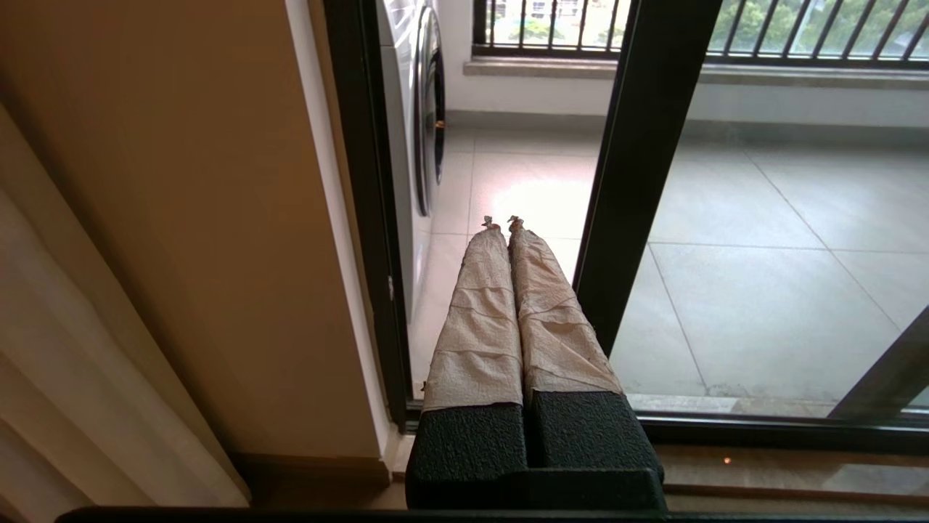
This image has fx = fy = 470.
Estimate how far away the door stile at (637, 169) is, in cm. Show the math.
True span ≈ 8.6 cm
Edge pixels: (598, 157), (666, 178)
Span in the image = √((666 - 598)² + (178 - 157)²) = 71 px
Distance from the camera = focal length · true span / span in the image = 470 · 8.6 / 71 = 56.9 cm
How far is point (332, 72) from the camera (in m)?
0.49
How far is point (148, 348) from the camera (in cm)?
63.0
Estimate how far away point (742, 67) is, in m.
0.53
